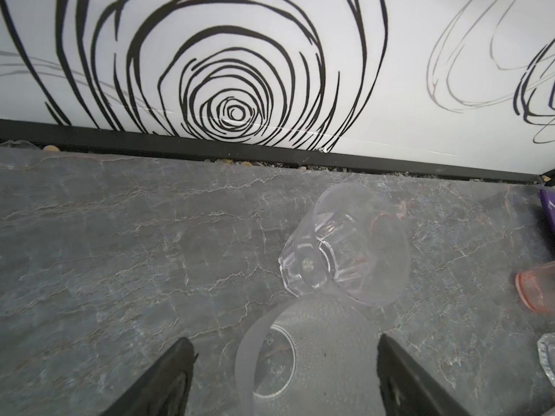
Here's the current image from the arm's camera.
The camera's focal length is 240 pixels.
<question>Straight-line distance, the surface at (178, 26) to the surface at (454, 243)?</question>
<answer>About 403 mm, straight-line.</answer>
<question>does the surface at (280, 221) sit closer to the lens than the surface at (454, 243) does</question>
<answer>Yes.</answer>
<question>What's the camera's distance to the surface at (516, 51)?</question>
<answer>253 mm.</answer>
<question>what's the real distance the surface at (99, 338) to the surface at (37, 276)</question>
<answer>About 59 mm apart.</answer>
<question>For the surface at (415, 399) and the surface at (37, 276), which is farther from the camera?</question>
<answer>The surface at (37, 276) is farther.</answer>
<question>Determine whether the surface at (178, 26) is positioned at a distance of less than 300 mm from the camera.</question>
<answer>Yes.</answer>
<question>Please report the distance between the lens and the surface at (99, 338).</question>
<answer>Approximately 173 mm.</answer>
